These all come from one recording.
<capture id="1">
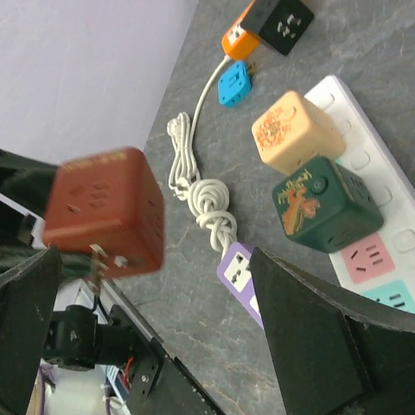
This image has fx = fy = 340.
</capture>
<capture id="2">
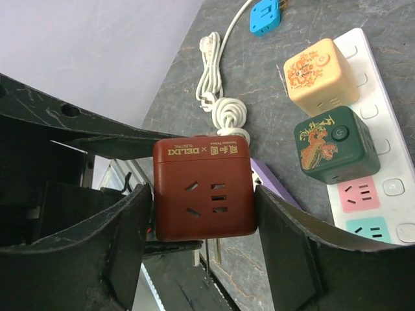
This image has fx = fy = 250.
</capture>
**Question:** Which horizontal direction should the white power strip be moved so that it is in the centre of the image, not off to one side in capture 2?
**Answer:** left

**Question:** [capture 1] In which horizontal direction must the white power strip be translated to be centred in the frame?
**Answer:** left

